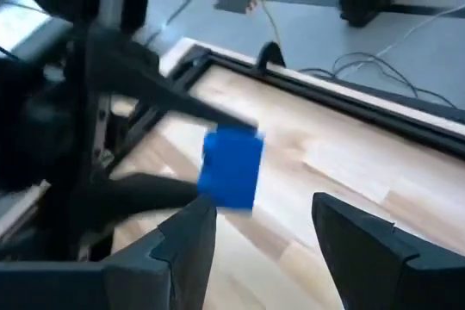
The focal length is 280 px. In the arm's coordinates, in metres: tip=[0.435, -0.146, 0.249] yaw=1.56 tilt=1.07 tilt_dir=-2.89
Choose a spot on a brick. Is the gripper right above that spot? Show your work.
Brick: at (232, 168)
Spot straight below the gripper: (352, 305)
Offset right in the image ≈ -0.012 m
Offset up in the image ≈ 0.014 m
Image right, in the arm's axes = (cos(yaw), sin(yaw)) = (cos(1.56), sin(1.56)) = (0.011, 1.000)
Image up, in the arm's axes = (-sin(yaw), cos(yaw)) = (-1.000, 0.011)
Move = offset right × image right + offset up × image up = -0.012 × (0.011, 1.000) + 0.014 × (-1.000, 0.011) = (-0.014, -0.012) m
Goal = tip + move = (0.435, -0.146) + (-0.014, -0.012) = (0.421, -0.158) m
Distance to move = √((-0.014)² + (-0.012)²) = 0.018 m
Lined up (within 0.02 m)? 0.018 < 0.02, so yes
